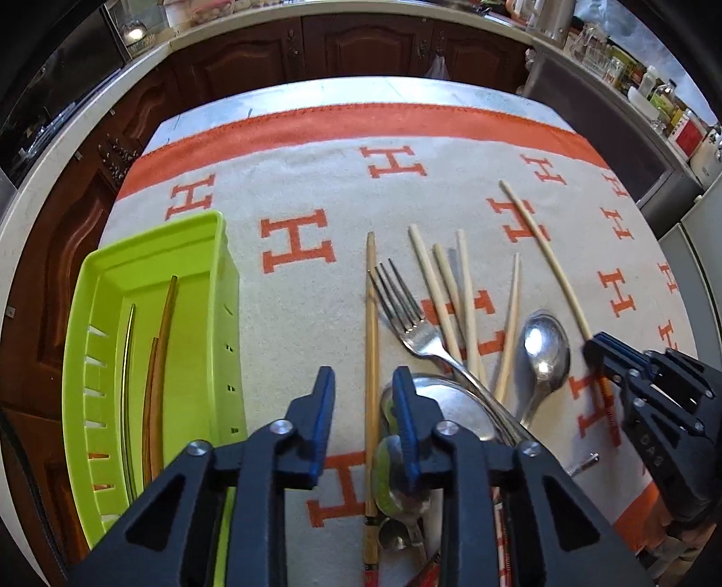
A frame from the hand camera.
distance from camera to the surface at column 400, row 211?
Roughly 18.5cm.
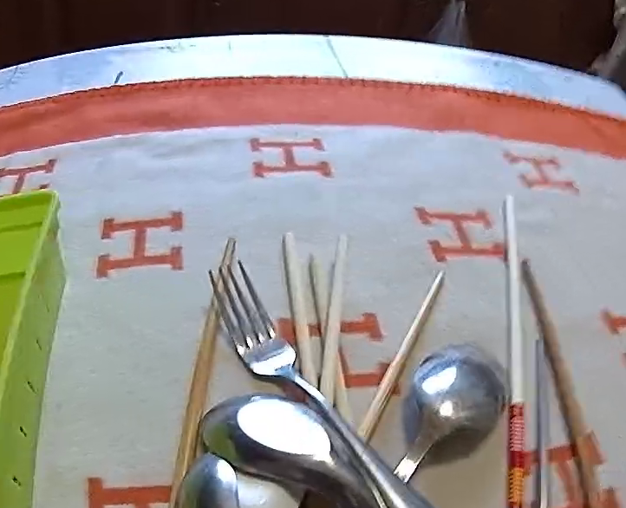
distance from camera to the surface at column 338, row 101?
Roughly 38.9cm.
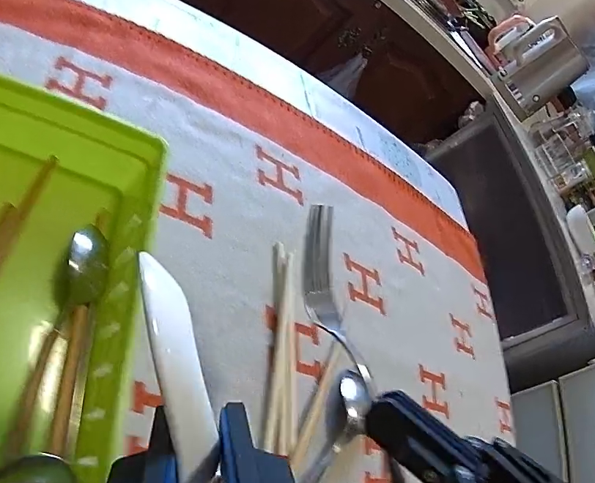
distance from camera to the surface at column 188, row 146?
Roughly 31.8cm.
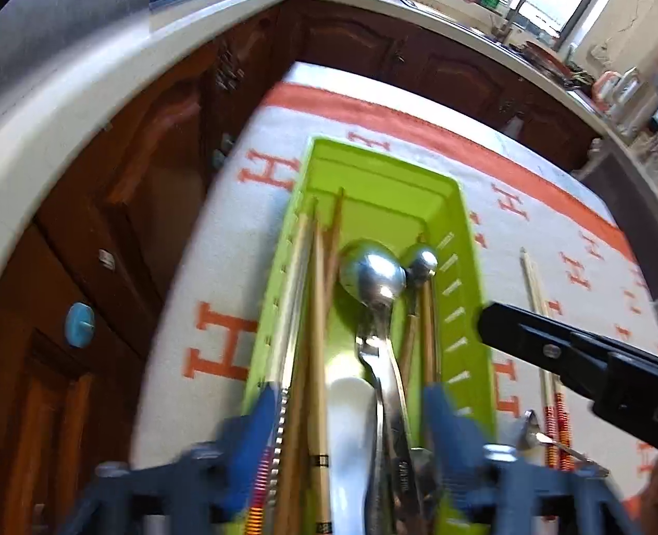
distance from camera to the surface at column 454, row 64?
Roughly 72.4cm.
